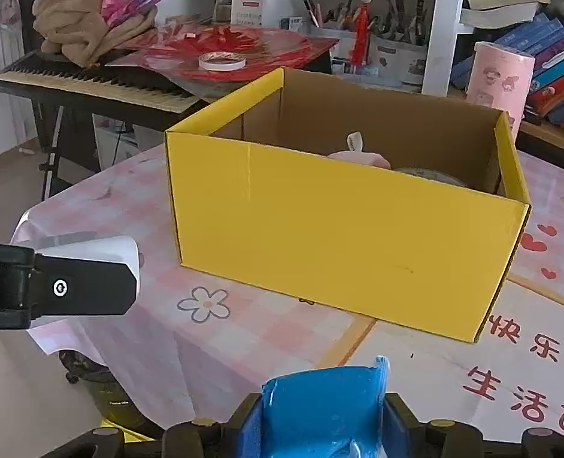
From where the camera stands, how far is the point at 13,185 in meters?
2.046

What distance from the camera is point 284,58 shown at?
0.754 meters

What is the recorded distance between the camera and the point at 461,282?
27.3cm

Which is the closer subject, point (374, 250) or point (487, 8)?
point (374, 250)

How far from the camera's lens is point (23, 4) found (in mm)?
1968

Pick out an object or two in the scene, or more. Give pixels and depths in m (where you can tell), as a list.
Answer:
- box (337, 236): 0.290 m
- charger (97, 251)

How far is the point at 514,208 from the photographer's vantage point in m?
0.235

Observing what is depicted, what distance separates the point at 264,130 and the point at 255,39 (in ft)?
1.548

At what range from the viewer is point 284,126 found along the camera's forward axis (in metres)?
0.495

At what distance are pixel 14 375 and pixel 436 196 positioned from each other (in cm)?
128.6

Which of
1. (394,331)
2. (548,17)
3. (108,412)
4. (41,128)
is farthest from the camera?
(41,128)

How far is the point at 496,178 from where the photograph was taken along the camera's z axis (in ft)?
1.138

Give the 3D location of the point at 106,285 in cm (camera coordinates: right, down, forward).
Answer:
(-5.4, 1.6, 13.0)

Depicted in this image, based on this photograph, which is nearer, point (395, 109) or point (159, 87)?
point (395, 109)

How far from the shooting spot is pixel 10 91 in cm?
101.1

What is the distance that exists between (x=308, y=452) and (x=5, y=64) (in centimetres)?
269.2

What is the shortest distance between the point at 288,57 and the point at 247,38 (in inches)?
5.88

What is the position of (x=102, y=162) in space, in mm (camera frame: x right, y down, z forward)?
(-668, -263, 1561)
